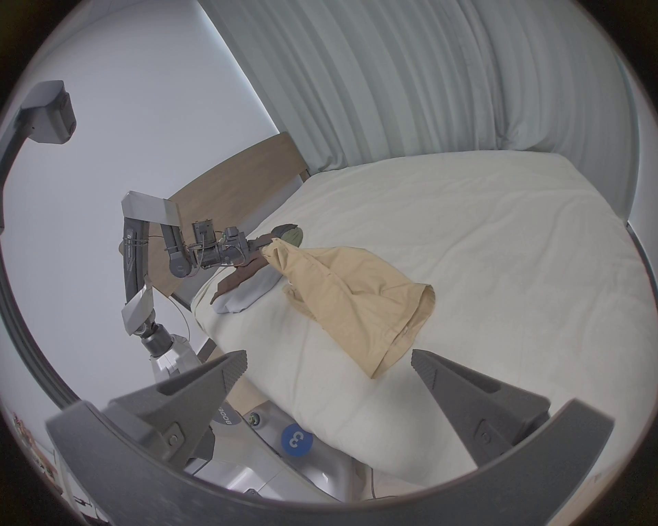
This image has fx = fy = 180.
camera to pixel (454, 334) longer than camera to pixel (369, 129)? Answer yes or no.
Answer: no
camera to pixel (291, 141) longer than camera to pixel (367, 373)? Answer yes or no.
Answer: yes
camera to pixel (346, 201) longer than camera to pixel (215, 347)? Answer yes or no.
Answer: no
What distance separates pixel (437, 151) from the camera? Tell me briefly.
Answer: Pixel (437, 151) sits 37.5 inches from the camera.
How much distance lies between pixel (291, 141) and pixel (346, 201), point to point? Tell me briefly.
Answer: A straight line from pixel (291, 141) to pixel (346, 201) would be 38.5 inches long.
